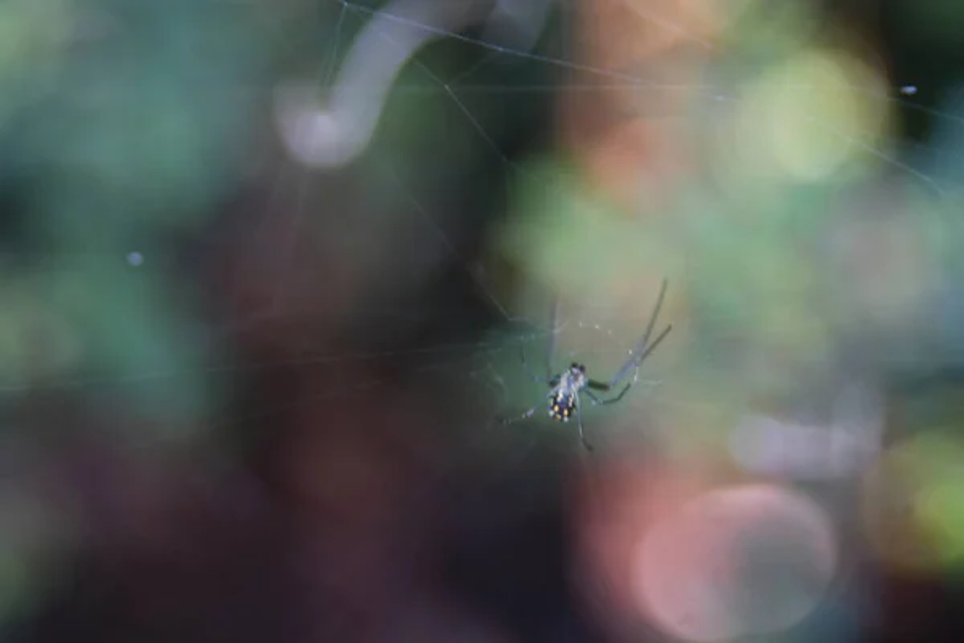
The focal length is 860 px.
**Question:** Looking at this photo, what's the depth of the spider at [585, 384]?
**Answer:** 97mm.

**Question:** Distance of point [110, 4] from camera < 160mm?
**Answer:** yes

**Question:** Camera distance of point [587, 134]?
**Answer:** I'd estimate 83mm.

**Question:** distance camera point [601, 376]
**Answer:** Looks like 97mm.

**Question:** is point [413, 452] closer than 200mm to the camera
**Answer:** yes

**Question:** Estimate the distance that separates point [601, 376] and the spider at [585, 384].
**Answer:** Around 2mm.

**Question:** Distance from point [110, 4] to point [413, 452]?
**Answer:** The distance is about 52mm.

